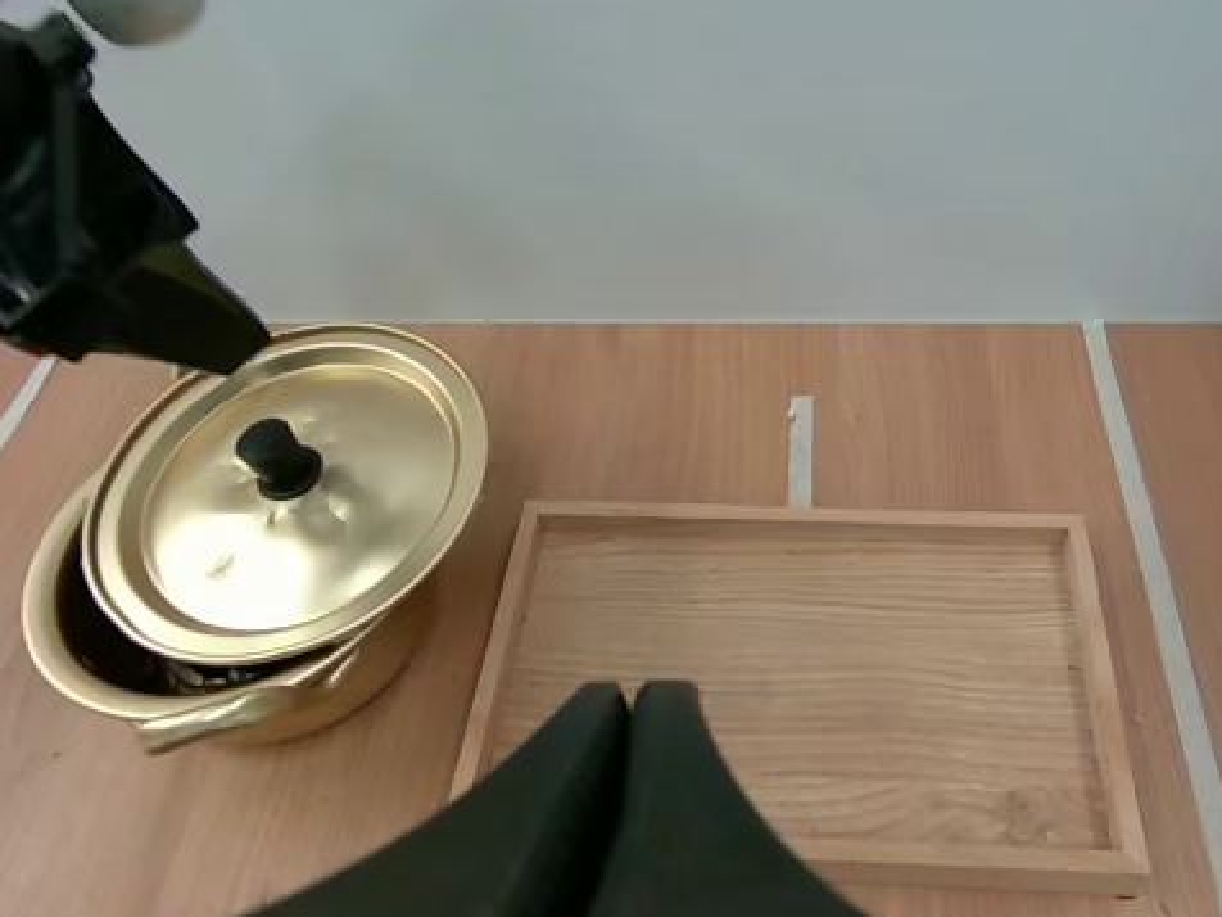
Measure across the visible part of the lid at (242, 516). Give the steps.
Real size ≈ 16.9 cm
Opposite edges: (92, 584), (481, 410)
Apparent size = √((481 - 92)² + (584 - 410)²) = 426 px
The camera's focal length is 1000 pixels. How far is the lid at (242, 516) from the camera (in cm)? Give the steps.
Depth = focal length × real size / apparent size = 1000 × 16.9 / 426 = 39.7 cm
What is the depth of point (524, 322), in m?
0.591
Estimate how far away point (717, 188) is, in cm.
51.3
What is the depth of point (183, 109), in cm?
49.2
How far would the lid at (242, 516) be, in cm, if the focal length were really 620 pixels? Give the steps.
Depth = focal length × real size / apparent size = 620 × 16.9 / 426 = 24.6 cm
